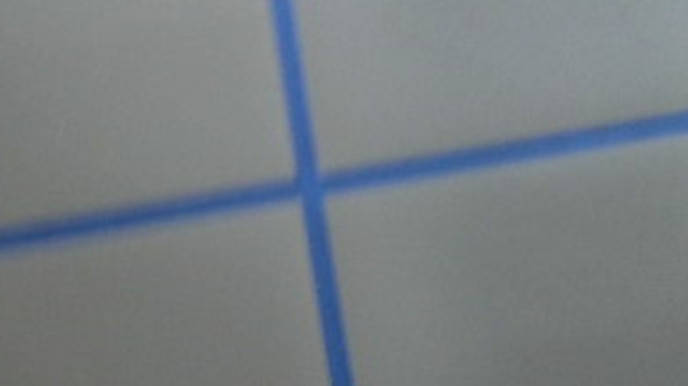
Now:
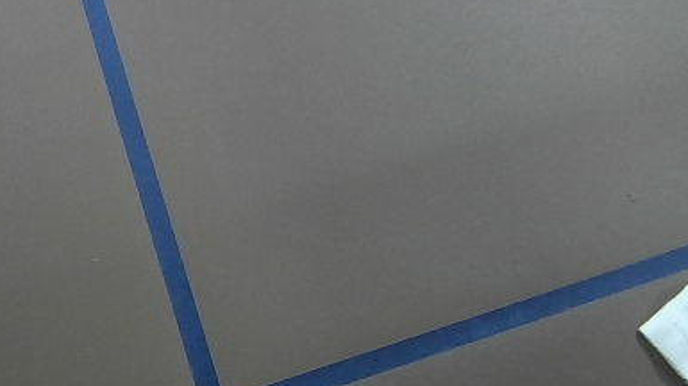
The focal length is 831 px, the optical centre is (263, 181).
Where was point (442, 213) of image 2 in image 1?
[560, 25]
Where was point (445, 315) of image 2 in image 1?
[546, 126]
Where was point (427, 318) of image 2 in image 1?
[528, 126]
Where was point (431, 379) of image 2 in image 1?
[521, 184]
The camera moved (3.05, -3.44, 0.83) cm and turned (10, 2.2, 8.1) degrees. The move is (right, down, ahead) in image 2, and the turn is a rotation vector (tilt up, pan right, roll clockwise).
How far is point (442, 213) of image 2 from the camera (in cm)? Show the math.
Same point in image 1: (560, 25)
Lens distortion: small
Corrected for the turn = (560, 25) rotated by (-10, -2.2, -8.1) degrees = (505, 136)
Parallax in y = 136 - 213 = -77 px
Pixels from centre = 136 - 181 = -45 px
Depth = (focal length × move down - pixels from centre × move ahead) / parallax = (831 × (-3.44) - (-45) × 0.83) / (-77) = (-2858.64 - (-37.35)) / (-77) = -2821.29 / (-77) = 36.6 cm
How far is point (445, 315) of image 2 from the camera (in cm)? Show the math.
Same point in image 1: (546, 126)
Lens distortion: small
Corrected for the turn = (546, 126) rotated by (-10, -2.2, -8.1) degrees = (511, 234)
Parallax in y = 234 - 315 = -81 px
Pixels from centre = 234 - 181 = 53 px
Depth = (focal length × move down - pixels from centre × move ahead) / parallax = (831 × (-3.44) - 53 × 0.83) / (-81) = (-2858.64 - 43.99) / (-81) = -2902.63 / (-81) = 35.8 cm
